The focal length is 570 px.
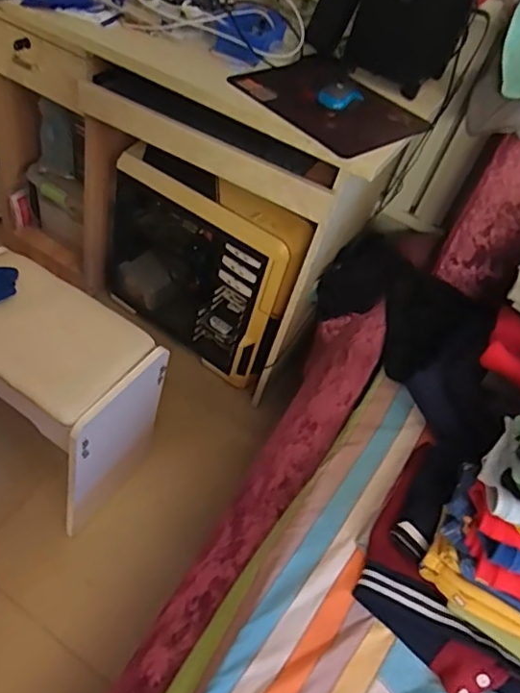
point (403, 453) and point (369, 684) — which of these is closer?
point (369, 684)

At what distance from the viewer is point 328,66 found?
1029mm

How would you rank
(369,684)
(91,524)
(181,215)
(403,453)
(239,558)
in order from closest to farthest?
(369,684) → (239,558) → (403,453) → (91,524) → (181,215)

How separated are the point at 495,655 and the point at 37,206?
4.332 feet

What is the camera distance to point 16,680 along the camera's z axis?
2.996ft

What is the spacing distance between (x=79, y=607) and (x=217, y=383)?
1.880ft

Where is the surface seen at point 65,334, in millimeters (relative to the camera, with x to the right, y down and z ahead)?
(-326, -21, 920)

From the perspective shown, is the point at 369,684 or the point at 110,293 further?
the point at 110,293

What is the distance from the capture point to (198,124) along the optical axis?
98.3 cm

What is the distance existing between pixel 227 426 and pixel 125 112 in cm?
69.8

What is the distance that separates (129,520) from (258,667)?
1.589ft

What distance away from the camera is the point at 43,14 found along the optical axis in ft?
3.211

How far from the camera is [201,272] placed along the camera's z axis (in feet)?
4.643

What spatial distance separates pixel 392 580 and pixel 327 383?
1.220 feet

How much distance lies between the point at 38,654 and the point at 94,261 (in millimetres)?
876

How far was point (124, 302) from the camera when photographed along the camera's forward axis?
1461 mm

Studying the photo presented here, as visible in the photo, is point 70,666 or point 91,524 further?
point 91,524

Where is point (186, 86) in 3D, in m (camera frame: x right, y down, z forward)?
(-0.129, -0.459, 0.957)

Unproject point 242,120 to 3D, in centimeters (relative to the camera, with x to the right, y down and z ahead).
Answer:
(-2.9, -37.3, 90.9)

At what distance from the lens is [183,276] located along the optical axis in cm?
143.0

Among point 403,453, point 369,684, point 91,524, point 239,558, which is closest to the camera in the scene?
point 369,684

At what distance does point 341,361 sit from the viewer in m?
1.102

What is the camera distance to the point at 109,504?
1122 mm
